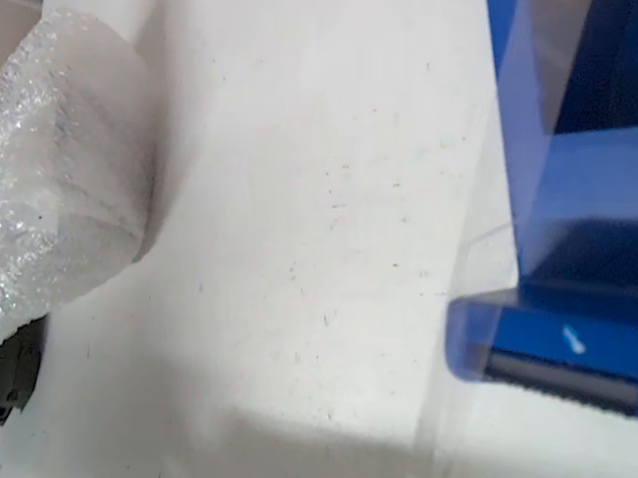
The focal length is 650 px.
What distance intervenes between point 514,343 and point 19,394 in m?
0.61

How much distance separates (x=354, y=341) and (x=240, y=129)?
0.466 feet

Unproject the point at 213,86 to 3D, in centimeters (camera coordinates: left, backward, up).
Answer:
(5.6, -37.4, 7.9)

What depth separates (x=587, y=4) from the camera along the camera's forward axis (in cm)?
11.3

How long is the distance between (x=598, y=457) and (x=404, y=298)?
0.09 metres

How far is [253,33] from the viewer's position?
34.0cm

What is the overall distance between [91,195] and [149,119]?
0.251 feet

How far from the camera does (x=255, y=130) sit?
32.7 centimetres

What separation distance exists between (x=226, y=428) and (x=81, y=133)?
0.565ft

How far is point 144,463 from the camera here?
39.9cm

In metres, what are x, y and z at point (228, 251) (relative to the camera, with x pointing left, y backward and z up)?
(0.043, -0.338, -0.006)

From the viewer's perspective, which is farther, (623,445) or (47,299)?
(47,299)

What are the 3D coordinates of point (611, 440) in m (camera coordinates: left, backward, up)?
(-0.074, -0.155, -0.047)

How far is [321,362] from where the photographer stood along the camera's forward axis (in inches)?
10.23

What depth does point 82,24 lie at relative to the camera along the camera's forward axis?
41.2 centimetres

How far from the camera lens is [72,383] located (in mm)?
536

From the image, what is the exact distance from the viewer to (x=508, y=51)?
121 millimetres

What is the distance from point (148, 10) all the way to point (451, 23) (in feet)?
1.05

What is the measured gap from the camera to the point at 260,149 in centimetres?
32.0
